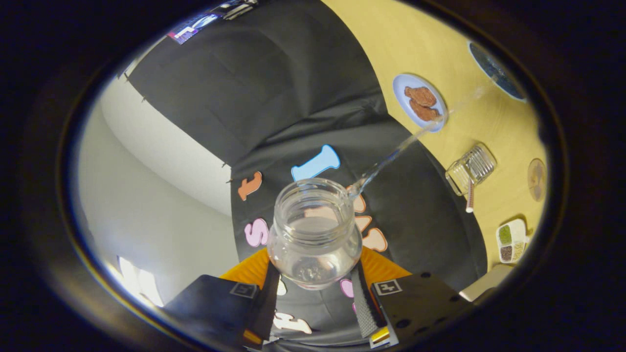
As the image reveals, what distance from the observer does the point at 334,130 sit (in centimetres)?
93.4

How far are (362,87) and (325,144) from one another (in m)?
0.486

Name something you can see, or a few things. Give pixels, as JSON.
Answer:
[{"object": "yellow table", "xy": [439, 38]}, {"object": "thin clear stream", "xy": [401, 144]}, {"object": "round tan coaster", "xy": [536, 179]}, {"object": "clear wide-mouthed bottle", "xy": [313, 230]}, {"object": "ribbed clear glass container", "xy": [470, 168]}]

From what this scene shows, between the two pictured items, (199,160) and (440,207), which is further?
(199,160)

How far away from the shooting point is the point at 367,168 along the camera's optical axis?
2.400ft

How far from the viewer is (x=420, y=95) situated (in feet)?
0.964

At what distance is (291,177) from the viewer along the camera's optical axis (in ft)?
3.177

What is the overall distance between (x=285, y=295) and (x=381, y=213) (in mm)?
714

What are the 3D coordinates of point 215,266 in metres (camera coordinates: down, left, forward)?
(1.050, 1.111, 1.234)

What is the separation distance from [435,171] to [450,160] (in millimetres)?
202

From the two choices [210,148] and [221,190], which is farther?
[221,190]

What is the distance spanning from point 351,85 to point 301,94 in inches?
11.93

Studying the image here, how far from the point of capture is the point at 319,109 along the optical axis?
0.920 meters

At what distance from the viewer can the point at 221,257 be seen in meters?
1.366

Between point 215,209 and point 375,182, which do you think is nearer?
point 375,182

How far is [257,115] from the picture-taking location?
847 millimetres

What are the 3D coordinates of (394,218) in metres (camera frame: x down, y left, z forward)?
(0.168, -0.307, 0.578)

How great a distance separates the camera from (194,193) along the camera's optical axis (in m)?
1.487
